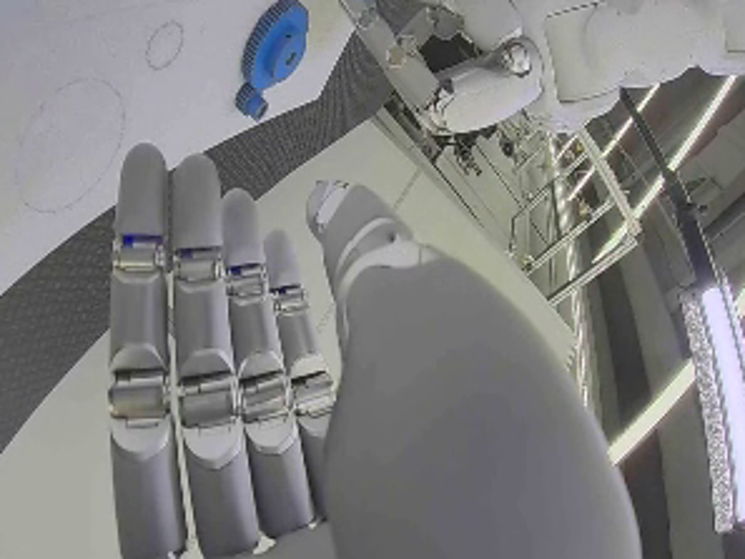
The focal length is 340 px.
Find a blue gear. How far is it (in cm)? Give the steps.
Location: (274, 43)
Opposite edges: (255, 89), (298, 4)
Apparent size = √((298 - 255)² + (89 - 4)²) = 95 px
True size ≈ 5.8 cm
Distance = focal length × true size / apparent size = 340 × 5.8 / 95 = 20.8 cm
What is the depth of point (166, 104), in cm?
16.4
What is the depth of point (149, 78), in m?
0.139
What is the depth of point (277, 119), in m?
0.327
